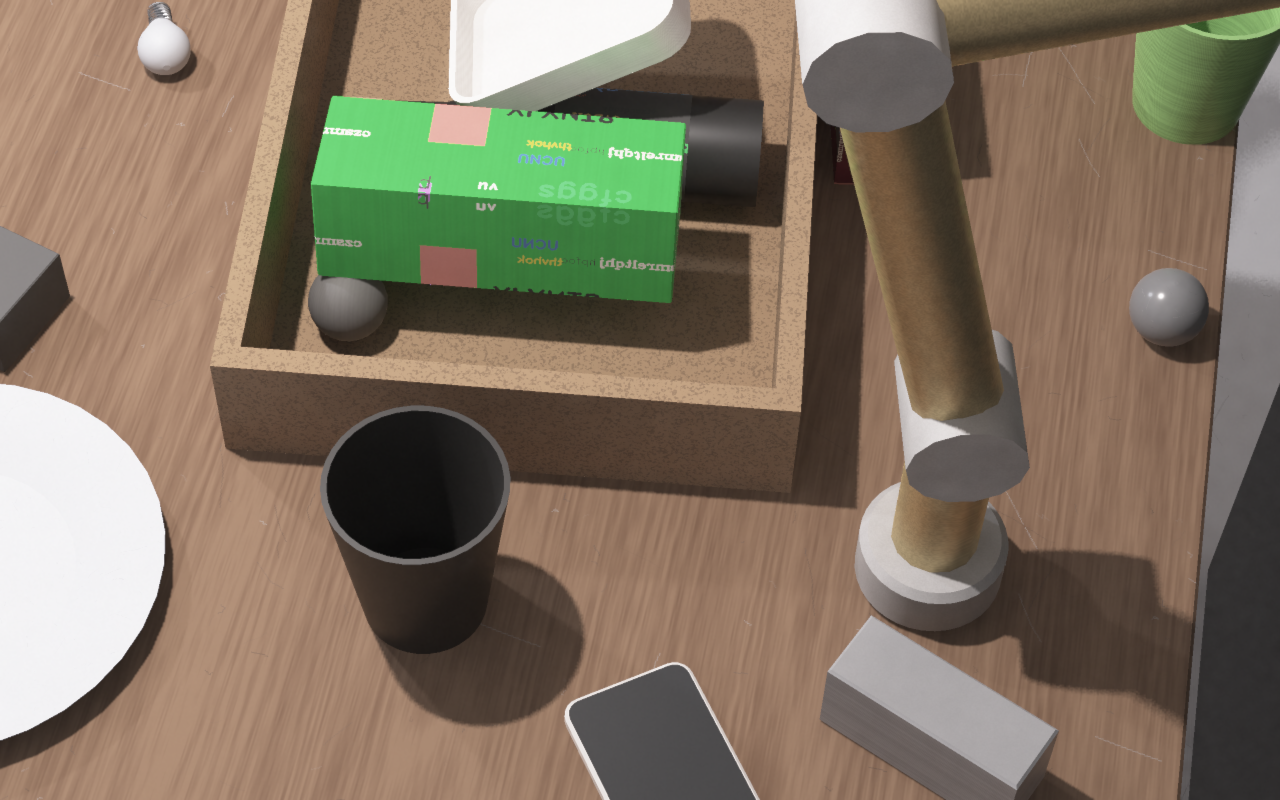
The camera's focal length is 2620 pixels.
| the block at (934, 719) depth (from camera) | 1.25 m |
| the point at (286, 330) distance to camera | 1.43 m |
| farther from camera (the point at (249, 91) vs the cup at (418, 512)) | The point at (249, 91) |
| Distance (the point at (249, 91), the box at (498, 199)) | 0.25 m |
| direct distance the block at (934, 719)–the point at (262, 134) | 0.48 m |
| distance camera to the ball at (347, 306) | 1.40 m |
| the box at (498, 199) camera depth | 1.35 m |
